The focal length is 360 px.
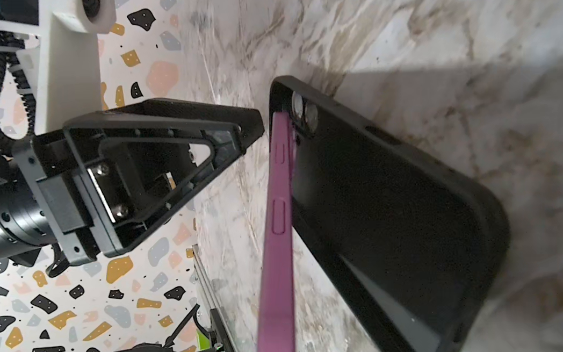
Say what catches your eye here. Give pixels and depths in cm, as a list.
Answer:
- phone [277,251]: 9.0 cm
- case [391,228]: 13.3 cm

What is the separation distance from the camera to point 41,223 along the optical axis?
210mm

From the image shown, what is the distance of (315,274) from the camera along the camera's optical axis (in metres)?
0.209

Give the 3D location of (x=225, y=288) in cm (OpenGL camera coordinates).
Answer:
(-7.5, -14.2, -46.9)

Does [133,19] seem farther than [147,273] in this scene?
No

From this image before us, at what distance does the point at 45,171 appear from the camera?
173 millimetres

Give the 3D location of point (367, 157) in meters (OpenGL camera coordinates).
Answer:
(0.033, 0.006, -0.142)

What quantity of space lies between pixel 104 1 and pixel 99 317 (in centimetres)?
67.9

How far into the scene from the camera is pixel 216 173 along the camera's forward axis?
18.4 centimetres

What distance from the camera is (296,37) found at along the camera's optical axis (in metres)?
0.206

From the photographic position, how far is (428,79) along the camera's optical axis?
12.0 cm

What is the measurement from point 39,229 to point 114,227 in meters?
0.069

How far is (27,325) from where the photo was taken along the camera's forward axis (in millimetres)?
664

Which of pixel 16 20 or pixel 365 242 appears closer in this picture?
pixel 365 242

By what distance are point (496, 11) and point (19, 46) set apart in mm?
223

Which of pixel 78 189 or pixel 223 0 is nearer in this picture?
pixel 78 189

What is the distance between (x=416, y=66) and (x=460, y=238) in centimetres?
5.5

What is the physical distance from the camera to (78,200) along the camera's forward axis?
177 millimetres
